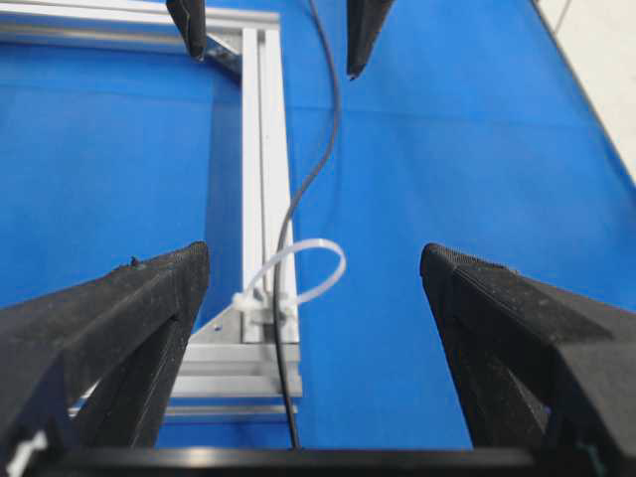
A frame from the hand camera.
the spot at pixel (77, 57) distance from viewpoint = 50.4 centimeters.
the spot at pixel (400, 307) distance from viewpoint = 38.4 centimeters.
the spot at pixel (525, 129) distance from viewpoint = 53.0 centimeters.
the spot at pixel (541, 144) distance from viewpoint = 52.0 centimeters.
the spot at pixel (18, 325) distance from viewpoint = 8.6 centimeters.
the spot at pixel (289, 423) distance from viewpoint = 30.2 centimeters.
